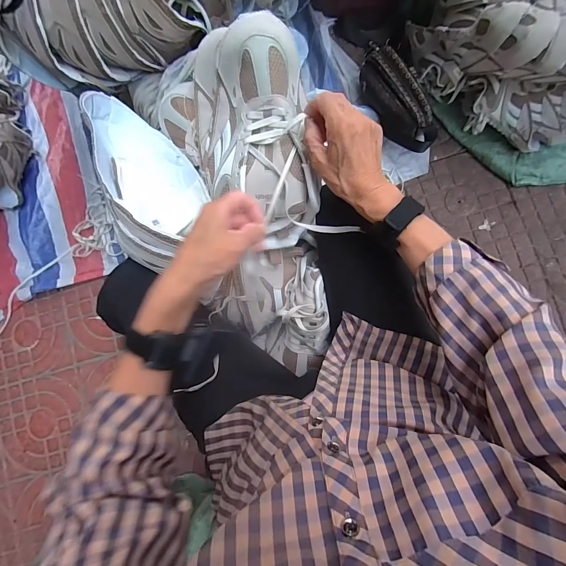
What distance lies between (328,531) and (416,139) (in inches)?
30.58

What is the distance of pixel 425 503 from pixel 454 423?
0.495 feet

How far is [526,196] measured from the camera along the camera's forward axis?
735mm

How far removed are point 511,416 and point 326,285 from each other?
26.7cm

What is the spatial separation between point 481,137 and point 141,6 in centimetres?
76.1

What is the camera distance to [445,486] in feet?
0.688

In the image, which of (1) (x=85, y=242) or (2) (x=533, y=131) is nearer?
(2) (x=533, y=131)

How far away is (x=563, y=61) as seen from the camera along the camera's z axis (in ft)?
1.556

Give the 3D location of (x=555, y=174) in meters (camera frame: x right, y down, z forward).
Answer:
(0.675, -0.269, 0.714)

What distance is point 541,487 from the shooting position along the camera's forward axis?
16.8 cm

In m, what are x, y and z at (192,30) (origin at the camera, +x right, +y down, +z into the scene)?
(-0.127, -0.359, 0.428)

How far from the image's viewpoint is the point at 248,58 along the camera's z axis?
33.2 centimetres

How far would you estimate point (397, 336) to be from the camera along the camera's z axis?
38.7cm

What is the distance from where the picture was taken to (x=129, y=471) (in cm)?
27.5

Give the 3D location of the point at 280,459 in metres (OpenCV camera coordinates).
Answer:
(-0.001, 0.166, 0.298)

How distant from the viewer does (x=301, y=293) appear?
1.503ft

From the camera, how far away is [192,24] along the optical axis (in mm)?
422

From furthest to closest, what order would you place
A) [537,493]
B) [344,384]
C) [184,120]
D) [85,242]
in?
[85,242] > [184,120] > [344,384] > [537,493]

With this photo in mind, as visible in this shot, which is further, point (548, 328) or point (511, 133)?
point (511, 133)

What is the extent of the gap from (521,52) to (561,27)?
55 mm

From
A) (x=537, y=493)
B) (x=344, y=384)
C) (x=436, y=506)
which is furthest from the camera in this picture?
(x=344, y=384)

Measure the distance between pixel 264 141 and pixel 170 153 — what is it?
7.53 inches

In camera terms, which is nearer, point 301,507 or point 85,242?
point 301,507
